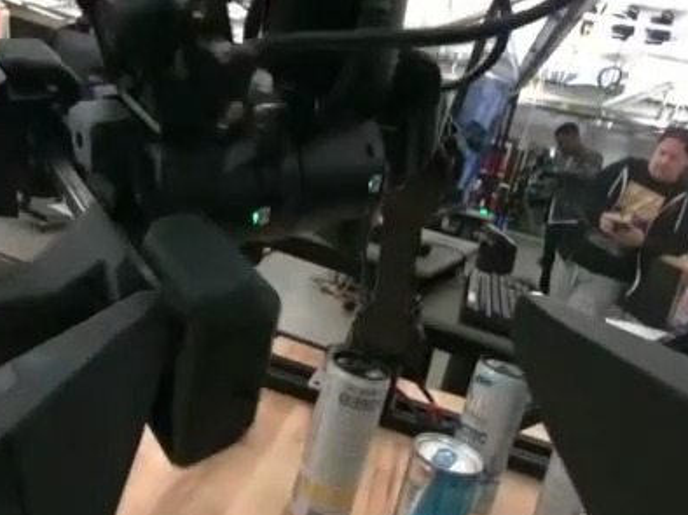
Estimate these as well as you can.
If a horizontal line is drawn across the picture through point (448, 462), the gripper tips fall above it.
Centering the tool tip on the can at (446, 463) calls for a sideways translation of 0.103m right.
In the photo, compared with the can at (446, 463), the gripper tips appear higher.
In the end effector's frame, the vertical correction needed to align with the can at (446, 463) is 0.253m down.
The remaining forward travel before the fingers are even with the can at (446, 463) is 0.229m.
